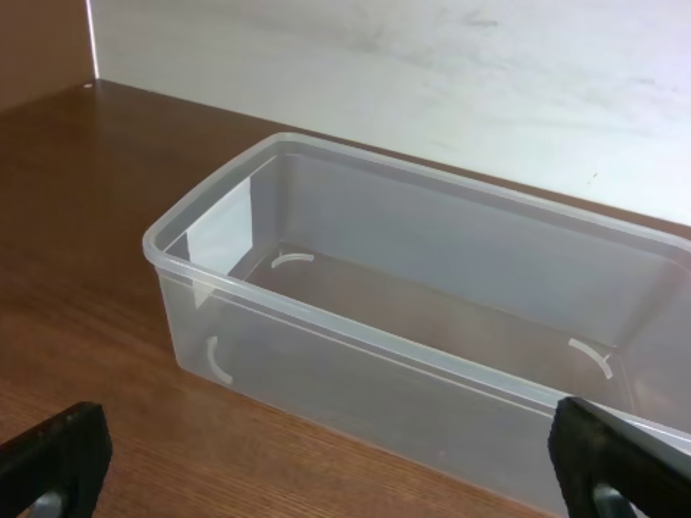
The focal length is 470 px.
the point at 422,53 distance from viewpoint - 0.551 m
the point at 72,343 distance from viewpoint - 0.302 m
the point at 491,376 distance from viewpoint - 0.215 m
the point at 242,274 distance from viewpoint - 0.365 m
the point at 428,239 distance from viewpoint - 0.371 m
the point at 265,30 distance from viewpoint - 0.588 m
